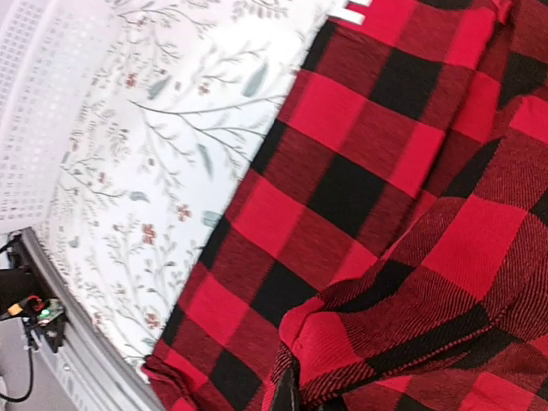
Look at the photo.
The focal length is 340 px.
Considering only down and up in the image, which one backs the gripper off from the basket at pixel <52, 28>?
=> down
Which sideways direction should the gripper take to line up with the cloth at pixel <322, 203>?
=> right
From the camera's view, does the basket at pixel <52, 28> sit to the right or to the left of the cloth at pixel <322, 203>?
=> left
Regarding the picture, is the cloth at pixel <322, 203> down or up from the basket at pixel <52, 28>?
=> down
